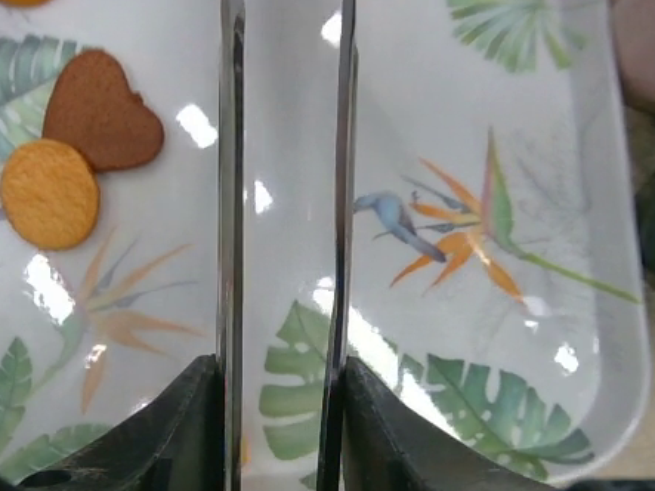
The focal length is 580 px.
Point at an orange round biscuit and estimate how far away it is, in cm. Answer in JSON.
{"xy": [49, 192], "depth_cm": 22.8}
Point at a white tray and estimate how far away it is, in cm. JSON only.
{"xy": [541, 232], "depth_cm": 24.7}
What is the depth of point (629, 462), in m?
0.248
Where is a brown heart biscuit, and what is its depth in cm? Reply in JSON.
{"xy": [105, 105], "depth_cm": 23.1}
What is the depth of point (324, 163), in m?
0.243
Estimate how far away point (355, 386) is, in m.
0.120
